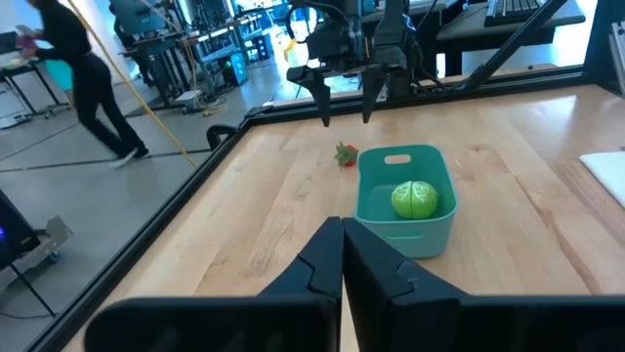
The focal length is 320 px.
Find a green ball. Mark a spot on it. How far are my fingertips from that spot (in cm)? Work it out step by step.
Where the fingertips would meet: pixel (344, 234), depth ≈ 11.0 cm
Green ball: pixel (415, 195), depth ≈ 35.2 cm
Forward = object depth − fingertip depth = 35.2 − 11.0 = 24.2 cm
Right of the fingertips ≈ 10.2 cm
Down from the fingertips ≈ -0.1 cm
Straight-line distance = √(forward² + right² + down²) = √(24.2² + 10.2² + (-0.1)²) = 26.3 cm
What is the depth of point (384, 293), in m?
0.062
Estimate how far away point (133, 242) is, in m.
0.427
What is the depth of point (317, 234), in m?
0.092
